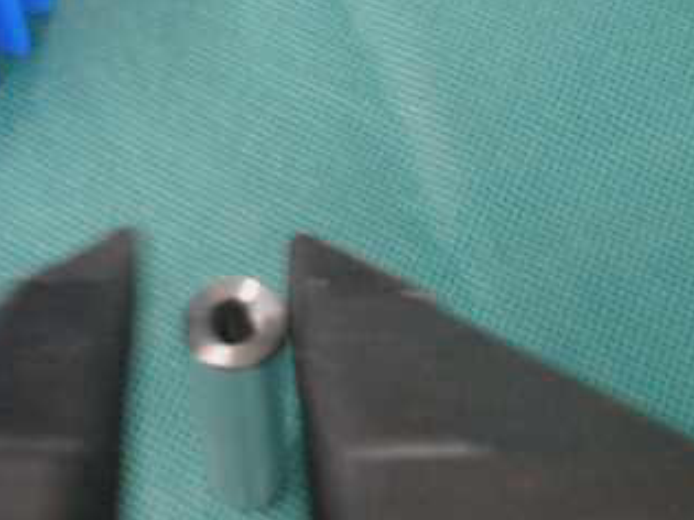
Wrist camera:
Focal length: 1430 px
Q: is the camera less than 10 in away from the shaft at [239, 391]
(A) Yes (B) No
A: (A) Yes
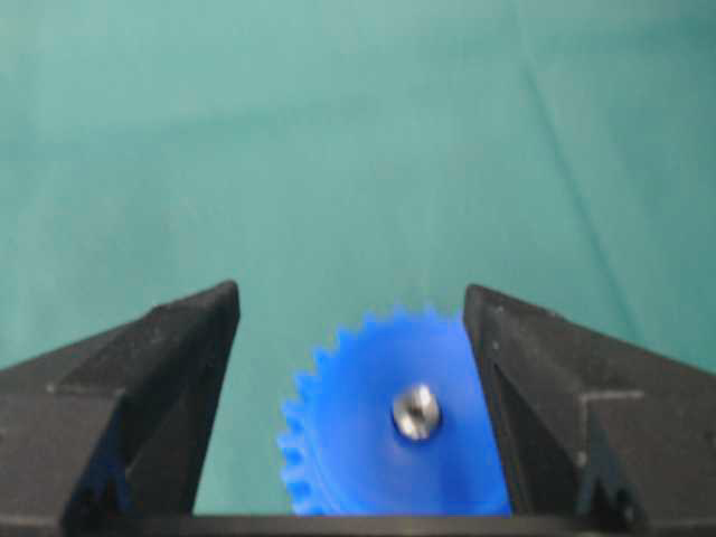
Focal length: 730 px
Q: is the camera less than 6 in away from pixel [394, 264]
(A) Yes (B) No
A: (B) No
